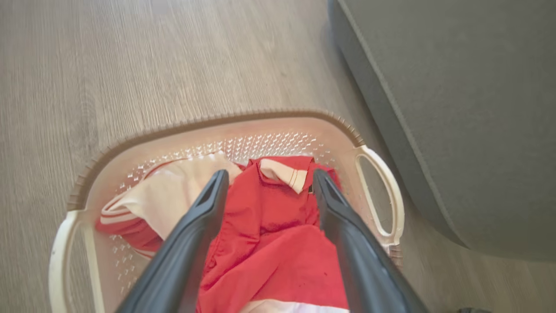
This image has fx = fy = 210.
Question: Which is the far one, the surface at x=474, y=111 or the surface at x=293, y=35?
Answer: The surface at x=293, y=35.

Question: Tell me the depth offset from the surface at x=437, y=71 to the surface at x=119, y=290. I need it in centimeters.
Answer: Around -6.5 cm.

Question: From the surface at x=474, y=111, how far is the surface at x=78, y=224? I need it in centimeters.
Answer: Around 40.1 cm.

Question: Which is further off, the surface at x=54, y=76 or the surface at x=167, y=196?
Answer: The surface at x=54, y=76.

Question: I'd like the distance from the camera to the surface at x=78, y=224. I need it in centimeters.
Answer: Around 16.2 cm.

